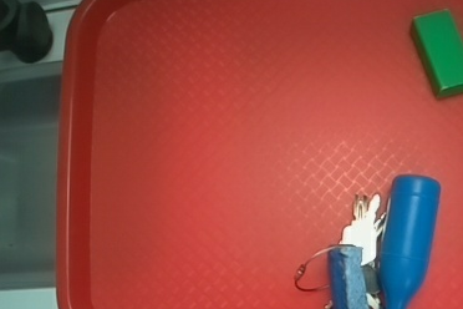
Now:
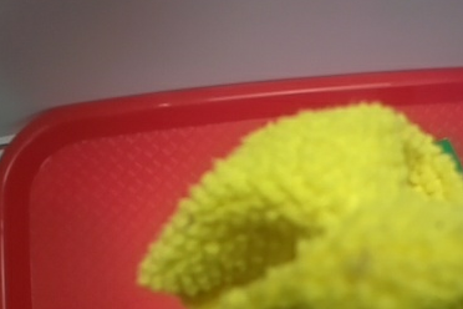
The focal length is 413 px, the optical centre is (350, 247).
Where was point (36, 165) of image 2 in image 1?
[104, 17]
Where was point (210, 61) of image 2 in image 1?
out of view
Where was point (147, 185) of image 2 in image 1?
[190, 37]
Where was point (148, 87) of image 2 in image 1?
out of view
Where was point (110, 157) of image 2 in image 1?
[162, 14]
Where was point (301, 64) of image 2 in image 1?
out of view
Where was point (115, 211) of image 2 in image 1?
[163, 56]
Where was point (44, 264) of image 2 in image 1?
[104, 96]
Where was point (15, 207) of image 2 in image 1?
[85, 47]
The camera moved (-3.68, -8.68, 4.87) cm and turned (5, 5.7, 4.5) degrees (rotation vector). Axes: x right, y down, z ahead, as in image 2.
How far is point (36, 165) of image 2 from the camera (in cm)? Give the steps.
In image 1: (104, 17)
Lens distortion: too large to triangulate
Depth ≈ 25.6 cm
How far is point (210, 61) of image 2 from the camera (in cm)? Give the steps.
In image 1: out of view, so can't triangulate
Depth ≈ 24.8 cm
